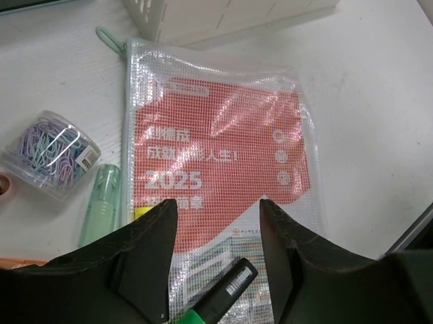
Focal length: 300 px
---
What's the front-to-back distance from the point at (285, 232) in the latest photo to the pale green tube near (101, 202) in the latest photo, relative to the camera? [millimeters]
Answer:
176
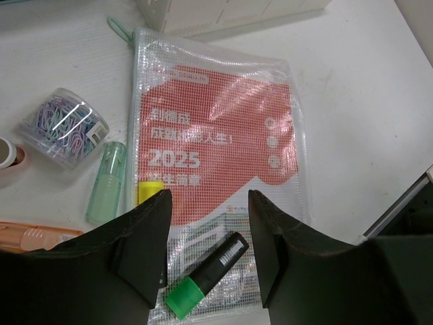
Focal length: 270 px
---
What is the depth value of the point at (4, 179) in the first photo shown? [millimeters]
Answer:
250
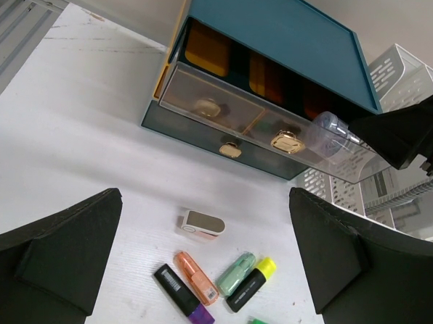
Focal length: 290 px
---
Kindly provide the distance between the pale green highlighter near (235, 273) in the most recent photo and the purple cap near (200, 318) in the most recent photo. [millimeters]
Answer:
86
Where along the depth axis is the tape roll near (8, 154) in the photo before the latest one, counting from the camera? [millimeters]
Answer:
211
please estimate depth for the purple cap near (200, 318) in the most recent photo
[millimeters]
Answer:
381
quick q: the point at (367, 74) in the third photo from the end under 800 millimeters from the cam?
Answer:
yes
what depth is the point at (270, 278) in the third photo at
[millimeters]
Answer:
475
